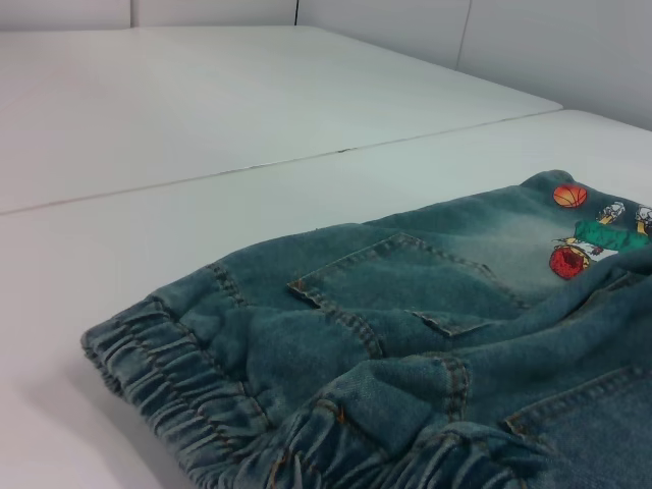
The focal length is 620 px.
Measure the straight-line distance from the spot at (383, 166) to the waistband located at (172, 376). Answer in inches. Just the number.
15.0
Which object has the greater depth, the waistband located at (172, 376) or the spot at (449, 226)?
spot at (449, 226)
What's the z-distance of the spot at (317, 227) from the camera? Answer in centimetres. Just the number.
47.3
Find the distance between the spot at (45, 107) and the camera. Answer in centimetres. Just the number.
63.5
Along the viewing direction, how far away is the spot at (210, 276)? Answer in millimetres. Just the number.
349
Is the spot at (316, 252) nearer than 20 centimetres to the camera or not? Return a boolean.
False
